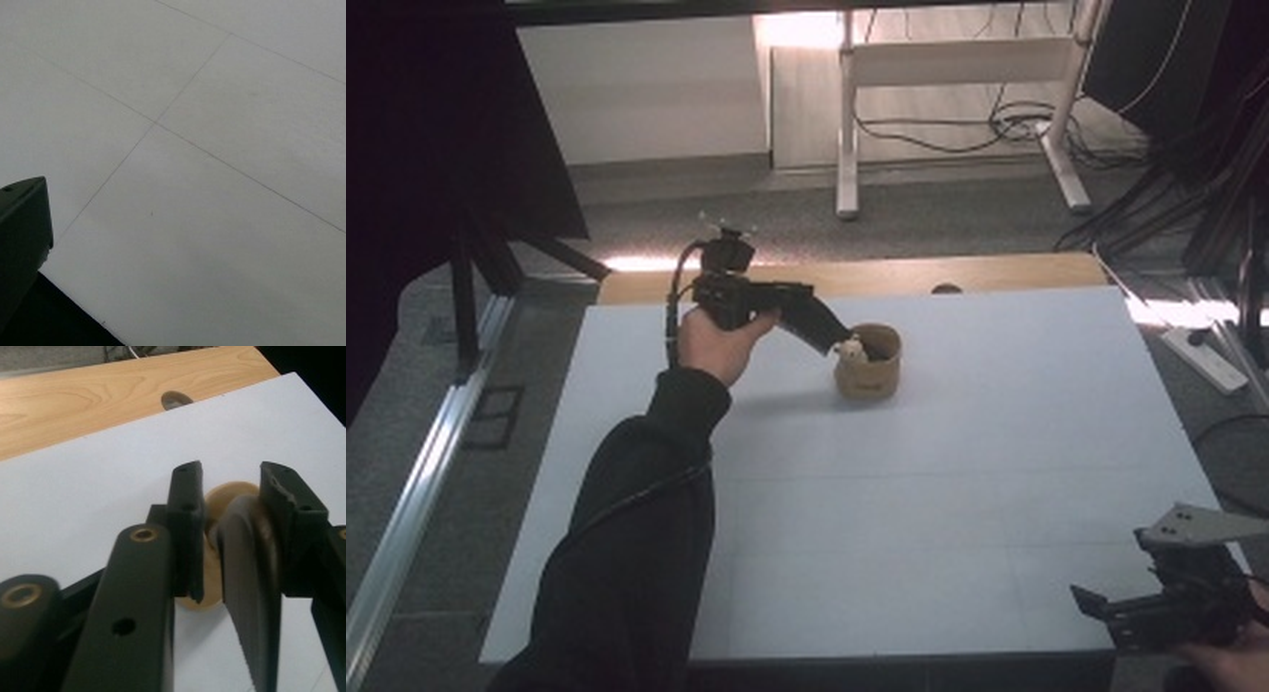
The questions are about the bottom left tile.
How far back is the surface at x=209, y=457 relative to the surface at x=176, y=506, as seen by the camera? -> 250 mm
From this vantage point, how far off is the surface at x=62, y=616? -> 68 mm
Now find how far the surface at x=114, y=449 is from the surface at x=209, y=457. -> 101 mm
Say the depth of the surface at x=162, y=397. -> 386 mm
What's the distance to the surface at x=114, y=449 from the camera position? -> 301 mm
distance camera the surface at x=66, y=632 -> 68 mm
Please tell me the depth of the surface at x=324, y=541 as seen from the camera. -> 76 mm
